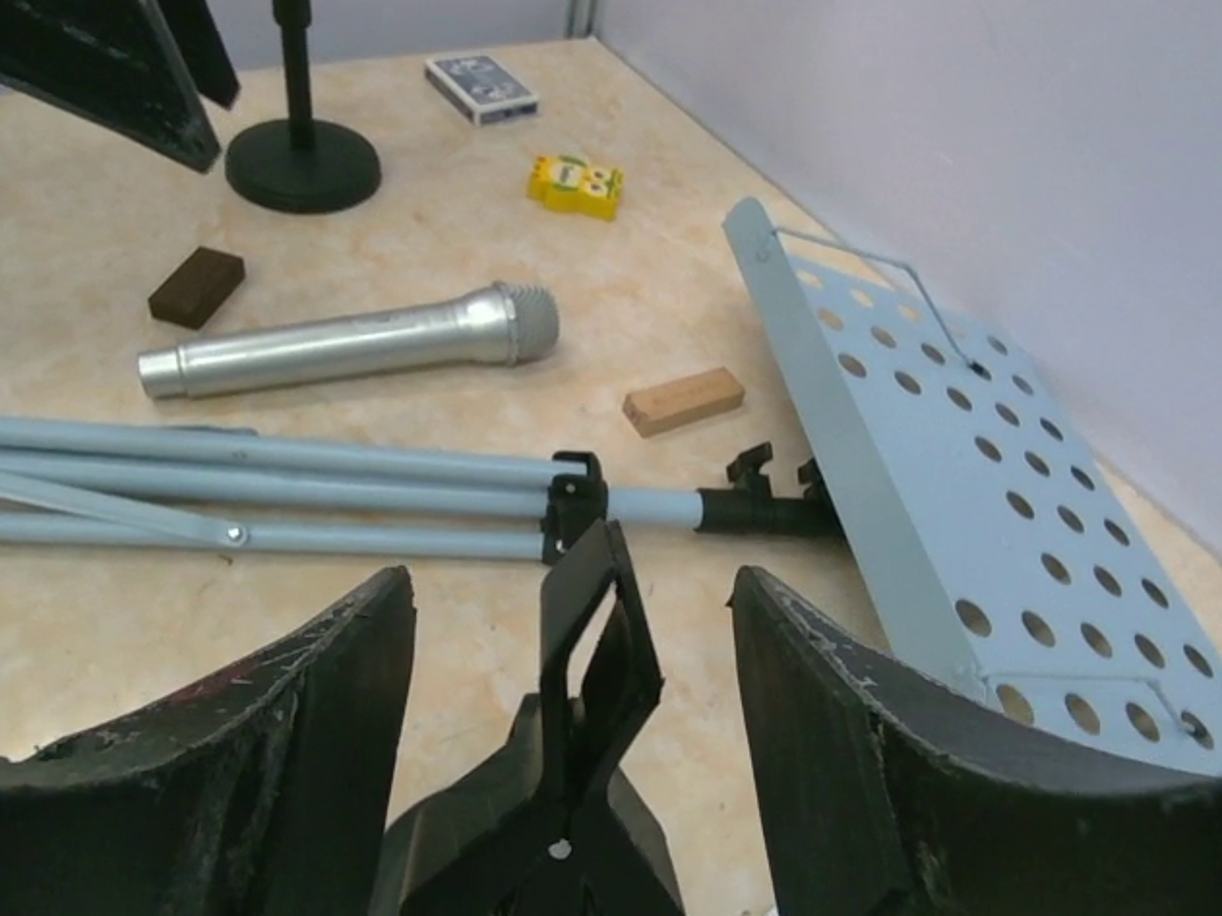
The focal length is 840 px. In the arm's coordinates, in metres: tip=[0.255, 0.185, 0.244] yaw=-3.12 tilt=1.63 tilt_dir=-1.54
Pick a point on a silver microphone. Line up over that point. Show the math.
Silver microphone: pixel (490, 328)
Spot straight below the gripper: (574, 585)
Error right in the picture ≈ -0.019 m
Error up in the picture ≈ 0.308 m
Picture right, in the arm's axes = (cos(yaw), sin(yaw)) = (cos(-3.12), sin(-3.12)) = (-1.000, -0.022)
Picture up, in the arm's axes = (-sin(yaw), cos(yaw)) = (0.022, -1.000)
Move = error right × picture right + error up × picture up = -0.019 × (-1.000, -0.022) + 0.308 × (0.022, -1.000) = (0.026, -0.308) m
Goal = tip + move = (0.255, 0.185) + (0.026, -0.308) = (0.281, -0.123) m
Distance to move = √(0.026² + (-0.308)²) = 0.309 m
Lined up already (within 0.02 m)? 0.309 ≥ 0.02, so no
